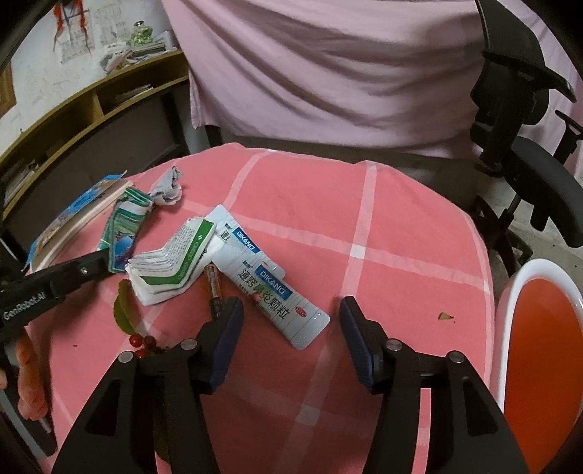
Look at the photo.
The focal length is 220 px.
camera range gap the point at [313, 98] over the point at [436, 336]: 23.8 inches.
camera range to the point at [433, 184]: 33.2 inches.
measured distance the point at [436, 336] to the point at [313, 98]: 33.2 inches.
